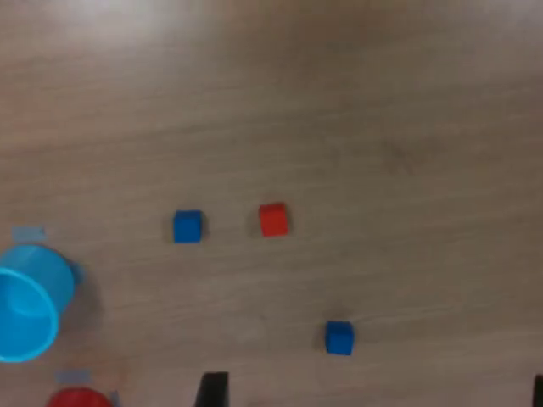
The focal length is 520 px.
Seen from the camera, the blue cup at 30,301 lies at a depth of 55 centimeters.
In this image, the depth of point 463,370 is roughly 60 centimeters.
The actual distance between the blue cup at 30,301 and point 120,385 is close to 14 centimeters.
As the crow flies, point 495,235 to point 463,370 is 17 centimeters.
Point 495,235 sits 55 centimeters from the camera.
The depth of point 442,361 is 60 centimeters.
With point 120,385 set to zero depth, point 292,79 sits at -11 centimeters.
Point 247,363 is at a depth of 59 centimeters.
